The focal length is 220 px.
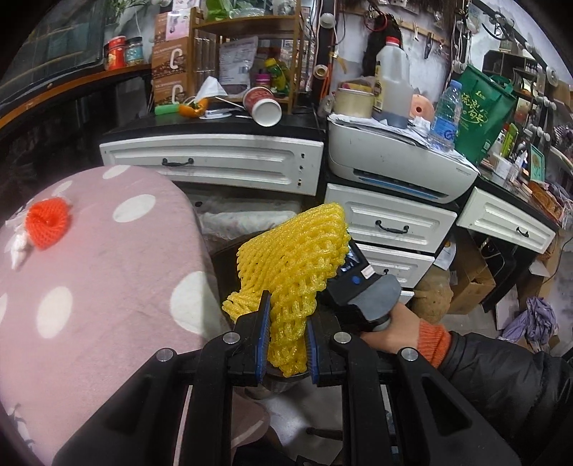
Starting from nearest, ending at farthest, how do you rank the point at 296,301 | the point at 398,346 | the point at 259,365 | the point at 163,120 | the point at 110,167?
the point at 259,365 → the point at 296,301 → the point at 398,346 → the point at 110,167 → the point at 163,120

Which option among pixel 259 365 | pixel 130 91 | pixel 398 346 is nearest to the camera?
pixel 259 365

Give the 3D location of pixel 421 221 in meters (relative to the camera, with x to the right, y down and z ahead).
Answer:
(0.399, -0.058, 0.569)

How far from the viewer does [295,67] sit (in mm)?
478

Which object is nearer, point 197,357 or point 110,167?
point 197,357

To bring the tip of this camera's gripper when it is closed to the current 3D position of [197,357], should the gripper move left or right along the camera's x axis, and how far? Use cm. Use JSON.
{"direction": "left", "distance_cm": 3.5}

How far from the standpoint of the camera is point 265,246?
0.135m

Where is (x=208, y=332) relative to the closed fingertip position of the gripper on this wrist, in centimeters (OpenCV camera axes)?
(-6.2, 3.7, 2.4)

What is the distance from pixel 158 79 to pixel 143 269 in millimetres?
869

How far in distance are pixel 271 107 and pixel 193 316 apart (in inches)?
17.00

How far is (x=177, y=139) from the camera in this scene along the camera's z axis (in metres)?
0.497

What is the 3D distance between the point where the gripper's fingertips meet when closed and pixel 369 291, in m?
0.103

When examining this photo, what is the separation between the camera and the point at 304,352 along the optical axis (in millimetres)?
97

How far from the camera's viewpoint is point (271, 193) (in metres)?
0.700

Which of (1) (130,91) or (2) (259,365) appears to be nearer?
(2) (259,365)

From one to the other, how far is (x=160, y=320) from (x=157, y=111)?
2.739ft

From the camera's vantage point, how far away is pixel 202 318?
0.516ft

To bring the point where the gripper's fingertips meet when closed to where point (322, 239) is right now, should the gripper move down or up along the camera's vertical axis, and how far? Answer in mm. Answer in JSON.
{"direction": "up", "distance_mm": 35}

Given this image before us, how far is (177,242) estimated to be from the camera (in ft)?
0.702

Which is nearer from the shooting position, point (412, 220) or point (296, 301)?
point (296, 301)

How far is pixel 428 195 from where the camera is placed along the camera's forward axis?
19.63 inches

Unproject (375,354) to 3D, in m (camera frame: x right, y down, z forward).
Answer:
(0.031, 0.040, 0.065)

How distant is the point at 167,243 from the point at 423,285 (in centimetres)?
93.4

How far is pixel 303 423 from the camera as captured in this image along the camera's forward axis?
1.903 feet

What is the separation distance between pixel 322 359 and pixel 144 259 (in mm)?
203

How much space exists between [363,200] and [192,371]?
56.6 centimetres

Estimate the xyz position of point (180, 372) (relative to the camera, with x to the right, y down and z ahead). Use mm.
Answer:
(-39, 48, 63)
